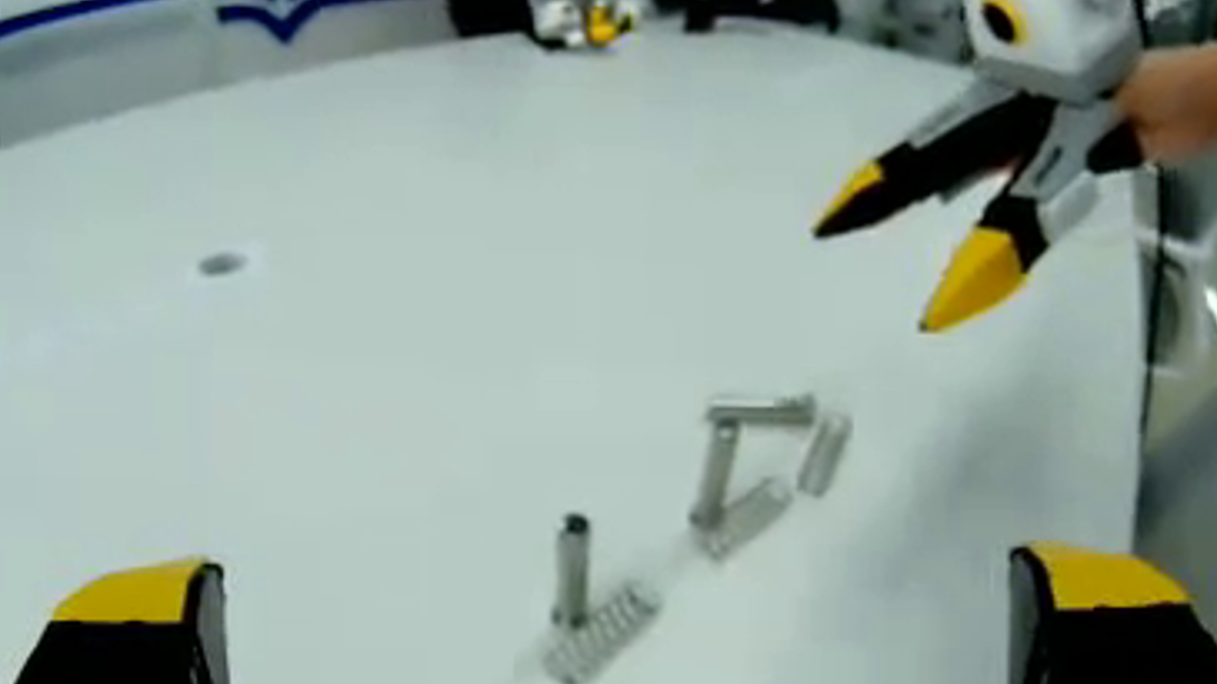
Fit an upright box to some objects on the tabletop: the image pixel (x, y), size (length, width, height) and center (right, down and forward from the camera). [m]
- metal cylinder: [571, 605], [0.010, 0.009, 0.056], [-0.014, 0.090, 0.255] m

